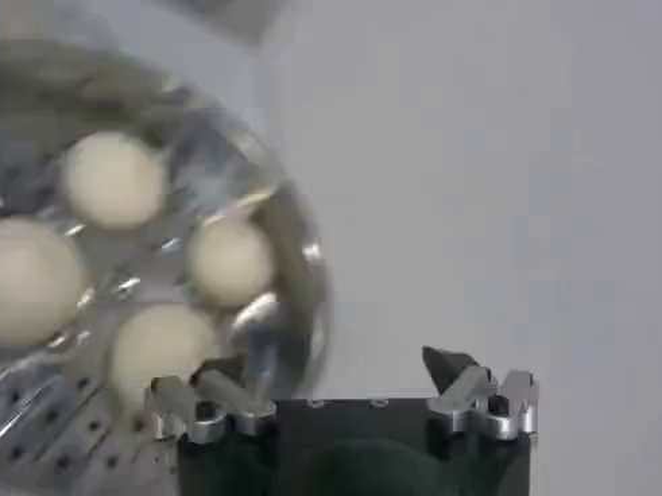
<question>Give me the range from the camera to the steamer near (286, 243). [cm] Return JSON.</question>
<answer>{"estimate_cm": 37.3}</answer>
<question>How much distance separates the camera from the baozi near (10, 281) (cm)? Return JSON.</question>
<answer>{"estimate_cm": 22.9}</answer>
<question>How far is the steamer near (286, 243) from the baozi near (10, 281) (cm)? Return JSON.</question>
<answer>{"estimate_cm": 19.9}</answer>
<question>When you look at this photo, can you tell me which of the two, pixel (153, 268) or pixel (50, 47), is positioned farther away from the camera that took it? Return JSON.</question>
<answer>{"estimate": "pixel (153, 268)"}</answer>
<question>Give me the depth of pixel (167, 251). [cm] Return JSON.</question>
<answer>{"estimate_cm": 35.2}</answer>
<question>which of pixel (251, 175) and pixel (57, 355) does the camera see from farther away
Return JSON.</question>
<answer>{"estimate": "pixel (251, 175)"}</answer>
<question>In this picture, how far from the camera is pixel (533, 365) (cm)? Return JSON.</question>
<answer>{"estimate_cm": 40.3}</answer>
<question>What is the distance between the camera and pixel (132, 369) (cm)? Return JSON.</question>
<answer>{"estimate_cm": 27.5}</answer>
